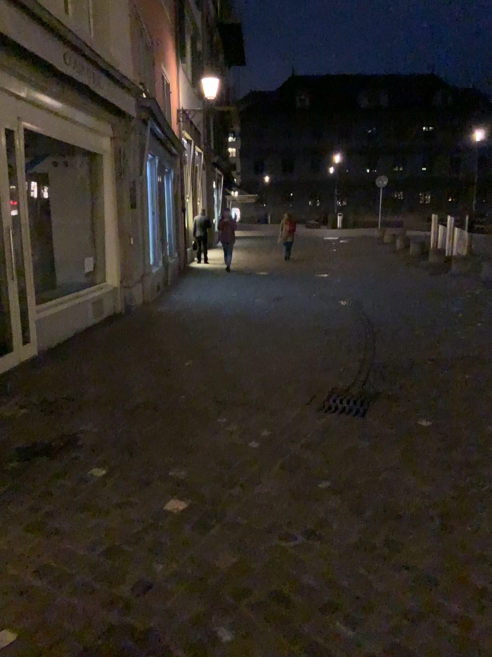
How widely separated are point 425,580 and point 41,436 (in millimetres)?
2501

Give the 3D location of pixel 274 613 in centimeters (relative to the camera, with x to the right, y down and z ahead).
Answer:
(10, 101, 189)

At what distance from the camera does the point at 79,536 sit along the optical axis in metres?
2.39

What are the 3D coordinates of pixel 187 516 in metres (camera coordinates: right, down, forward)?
(-0.27, 0.92, 2.57)

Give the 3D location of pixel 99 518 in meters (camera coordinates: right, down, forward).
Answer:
(-0.68, 0.92, 2.54)

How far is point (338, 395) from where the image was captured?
14.8 feet

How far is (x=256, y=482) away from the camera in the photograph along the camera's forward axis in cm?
293

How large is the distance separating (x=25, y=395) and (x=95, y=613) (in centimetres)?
279

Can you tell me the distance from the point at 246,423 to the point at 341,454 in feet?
2.55

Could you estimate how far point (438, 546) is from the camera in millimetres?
2322

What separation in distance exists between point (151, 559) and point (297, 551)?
604mm

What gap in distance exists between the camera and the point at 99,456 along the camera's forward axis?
323cm

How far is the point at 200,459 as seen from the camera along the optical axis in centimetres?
321

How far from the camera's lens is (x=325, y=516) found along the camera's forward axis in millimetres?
2582

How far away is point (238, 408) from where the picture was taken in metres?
4.16

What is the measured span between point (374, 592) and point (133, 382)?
3127mm

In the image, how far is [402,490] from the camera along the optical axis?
9.36 ft
